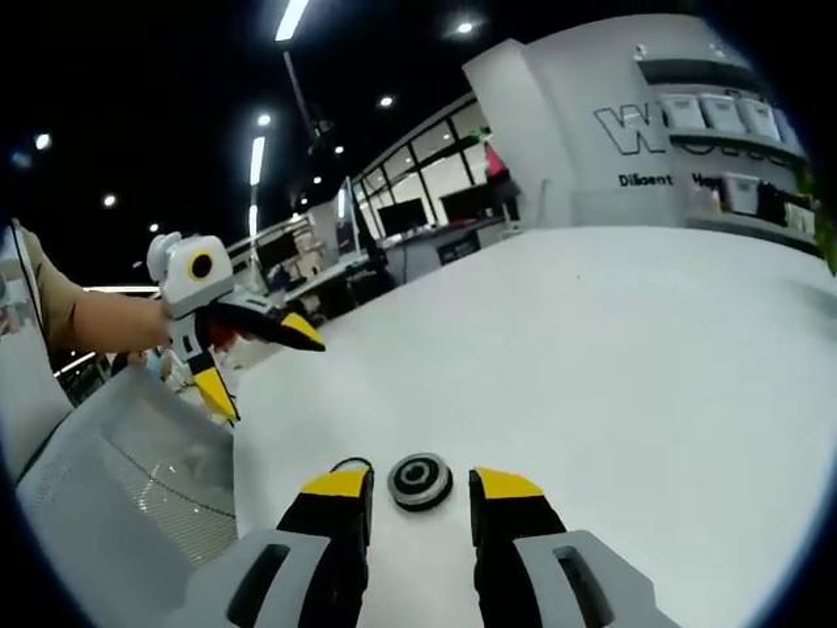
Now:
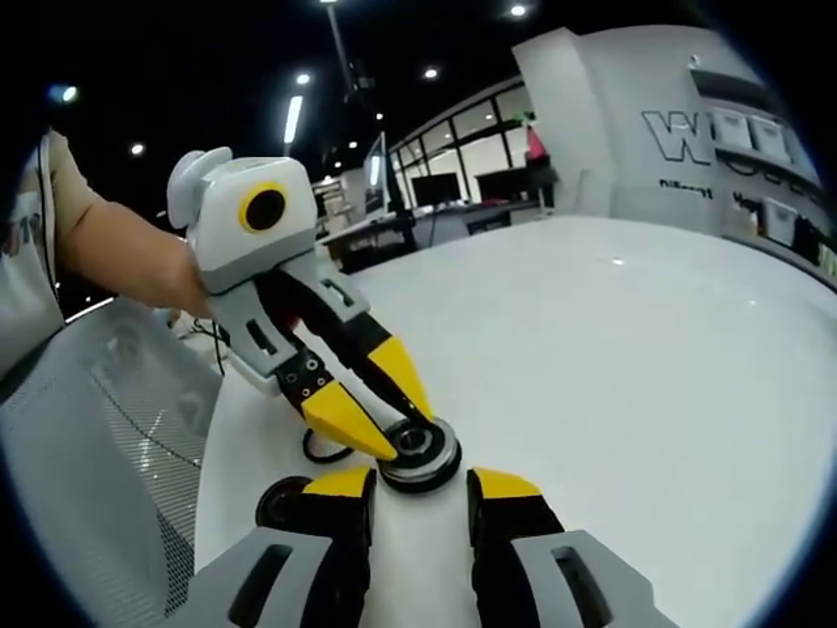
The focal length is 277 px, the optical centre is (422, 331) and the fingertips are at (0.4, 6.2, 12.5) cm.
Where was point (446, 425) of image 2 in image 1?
[440, 456]
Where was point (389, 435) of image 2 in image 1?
[396, 470]
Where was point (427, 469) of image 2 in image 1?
[427, 493]
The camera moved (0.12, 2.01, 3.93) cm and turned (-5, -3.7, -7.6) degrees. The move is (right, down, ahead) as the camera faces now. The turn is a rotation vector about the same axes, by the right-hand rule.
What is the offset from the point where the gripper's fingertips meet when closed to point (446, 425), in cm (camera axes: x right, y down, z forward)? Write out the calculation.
Same point in image 1: (440, 456)
Lens distortion: small
With the camera's turn undone = (440, 456) rotated by (5, 3.7, 7.6) degrees = (442, 431)
Shift in y = 431 - 425 = 6 px, too small to triangulate
Estimated depth ≈ 13.5 cm
Right of the camera ≈ 1.2 cm
Down from the camera ≈ 4.8 cm
Offset = (right, down, depth) - fingertips = (1.2, 4.8, 13.5) - (0.4, 6.2, 12.5) = (0.8, -1.4, 1.0) cm
Between the fingers? maybe
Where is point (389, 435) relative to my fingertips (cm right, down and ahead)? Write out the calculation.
Same point in image 1: (396, 470)
Lens distortion: too large to triangulate
Estimated depth ≈ 13.5 cm
Right of the camera ≈ -1.7 cm
Down from the camera ≈ 5.3 cm
Offset = (right, down, depth) - fingertips = (-1.7, 5.3, 13.5) - (0.4, 6.2, 12.5) = (-2.1, -0.9, 1.0) cm
Between the fingers? maybe
